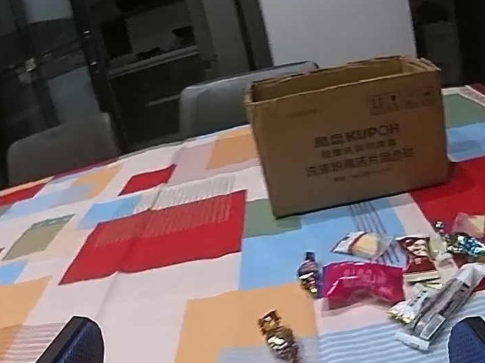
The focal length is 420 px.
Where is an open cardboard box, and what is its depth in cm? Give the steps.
Position in the image: (346, 140)
Edges: (256, 153), (442, 114)
Size in pixels = sqrt((442 - 256)^2 + (153 - 114)^2) = 190 px
Actual size: about 23.0 cm
Depth = focal length * actual size / size in pixels = 420 * 23.0 / 190 = 50.8 cm
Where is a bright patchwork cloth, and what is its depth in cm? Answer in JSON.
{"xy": [158, 256], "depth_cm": 51.3}
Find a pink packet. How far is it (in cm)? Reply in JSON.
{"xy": [360, 283], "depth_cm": 35.4}
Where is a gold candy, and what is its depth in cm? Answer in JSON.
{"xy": [279, 341], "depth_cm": 32.6}
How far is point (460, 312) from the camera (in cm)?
32.0
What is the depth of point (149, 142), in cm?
379.8
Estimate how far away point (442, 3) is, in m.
3.355
